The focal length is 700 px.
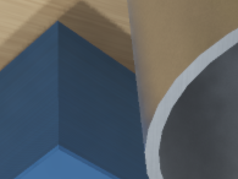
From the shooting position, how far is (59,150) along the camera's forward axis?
8.79 inches

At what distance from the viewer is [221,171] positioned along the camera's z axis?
193 mm

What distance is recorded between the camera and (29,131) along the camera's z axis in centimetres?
24.0

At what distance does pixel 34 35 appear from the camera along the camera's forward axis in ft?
0.891
